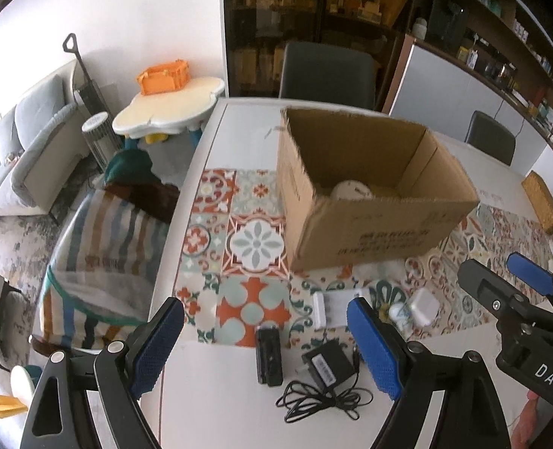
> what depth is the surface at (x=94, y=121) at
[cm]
92.3
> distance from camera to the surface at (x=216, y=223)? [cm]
34.2
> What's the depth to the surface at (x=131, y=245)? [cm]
34.6
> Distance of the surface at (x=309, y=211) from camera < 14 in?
yep
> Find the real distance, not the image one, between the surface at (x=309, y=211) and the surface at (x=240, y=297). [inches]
6.2
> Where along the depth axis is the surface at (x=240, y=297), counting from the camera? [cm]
28.2
